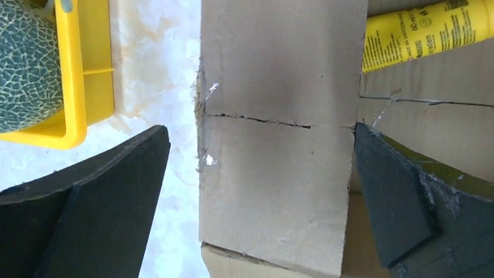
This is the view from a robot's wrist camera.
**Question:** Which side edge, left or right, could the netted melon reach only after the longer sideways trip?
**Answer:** Right

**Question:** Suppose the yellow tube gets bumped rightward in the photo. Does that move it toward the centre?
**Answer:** No

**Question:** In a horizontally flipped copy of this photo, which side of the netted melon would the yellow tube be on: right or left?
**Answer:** Left

